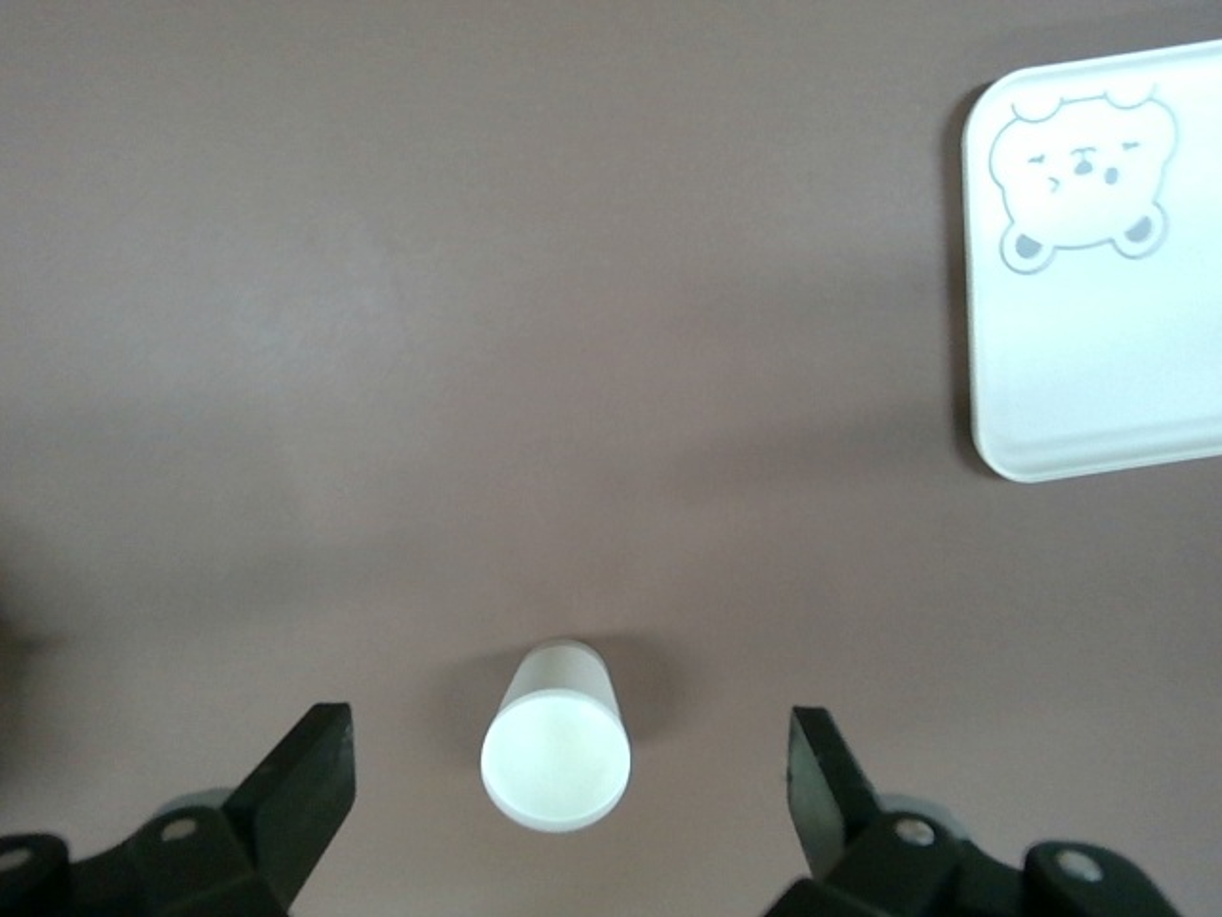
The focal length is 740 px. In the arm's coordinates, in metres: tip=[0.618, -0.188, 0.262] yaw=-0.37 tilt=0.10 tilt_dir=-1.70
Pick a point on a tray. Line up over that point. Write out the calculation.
Tray: pixel (1093, 157)
Where the gripper would land: (588, 489)
Gap right in the image ≈ 0.279 m
Gap up in the image ≈ 0.178 m
Image right, in the arm's axes = (cos(yaw), sin(yaw)) = (cos(-0.37), sin(-0.37)) = (0.932, -0.362)
Image up, in the arm's axes = (-sin(yaw), cos(yaw)) = (0.362, 0.932)
Move = gap right · image right + gap up · image up = 0.279 · (0.932, -0.362) + 0.178 · (0.362, 0.932) = (0.324, 0.065) m
New position = tip + move = (0.618, -0.188) + (0.324, 0.065) = (0.942, -0.123) m
Distance to move = √(0.324² + 0.065²) = 0.330 m
Lined up before moving (within 0.02 m)? 0.330 ≥ 0.02, so no
